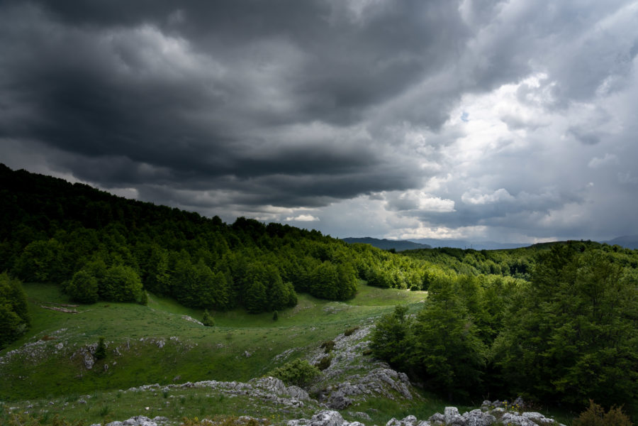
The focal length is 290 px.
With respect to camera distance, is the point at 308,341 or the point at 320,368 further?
the point at 308,341

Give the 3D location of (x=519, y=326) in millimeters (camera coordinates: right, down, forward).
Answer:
(22048, 12404, 31969)

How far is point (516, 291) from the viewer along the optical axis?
147ft

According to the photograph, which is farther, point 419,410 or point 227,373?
point 227,373

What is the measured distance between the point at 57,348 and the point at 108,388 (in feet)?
52.7

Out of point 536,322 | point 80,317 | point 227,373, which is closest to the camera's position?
point 536,322

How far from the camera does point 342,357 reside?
3812cm

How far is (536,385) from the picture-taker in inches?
1177

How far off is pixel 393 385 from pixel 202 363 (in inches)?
1344

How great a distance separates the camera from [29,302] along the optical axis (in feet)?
234

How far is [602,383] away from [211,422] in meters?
31.9

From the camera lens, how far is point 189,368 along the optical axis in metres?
48.3

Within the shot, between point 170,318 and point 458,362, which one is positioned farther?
point 170,318

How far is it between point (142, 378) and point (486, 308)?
5561 cm

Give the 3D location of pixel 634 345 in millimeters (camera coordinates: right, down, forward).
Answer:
(28182, 11824, 26062)

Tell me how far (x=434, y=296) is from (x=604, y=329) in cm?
1512

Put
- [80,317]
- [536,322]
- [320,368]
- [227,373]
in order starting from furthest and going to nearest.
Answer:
[80,317] → [227,373] → [320,368] → [536,322]

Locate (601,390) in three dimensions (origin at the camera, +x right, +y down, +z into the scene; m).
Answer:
(24.17, 15.20, 24.94)

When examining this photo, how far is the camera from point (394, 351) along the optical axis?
3503cm

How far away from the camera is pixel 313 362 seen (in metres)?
40.0

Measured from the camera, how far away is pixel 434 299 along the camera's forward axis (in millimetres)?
36156

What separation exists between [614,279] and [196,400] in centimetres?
3940

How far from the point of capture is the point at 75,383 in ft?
156
